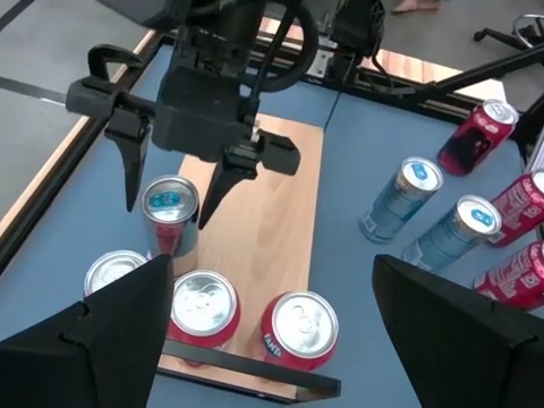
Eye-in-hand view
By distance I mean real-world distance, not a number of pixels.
how far between the spot at pixel (50,22) and the spot at pixel (8,218)

2165 mm

Looking at this photo, what's the depth of the spot at pixel (50,22)?

2044 mm

what depth is the spot at pixel (8,218) at

441 mm

For this image, determine the depth of the spot at pixel (449,273).

546 mm

Which one is more distant from the lens: the spot at pixel (314,349) or the spot at pixel (109,288)?

the spot at pixel (314,349)

Distance, the spot at pixel (449,273) to the spot at pixel (314,349)?

341 mm

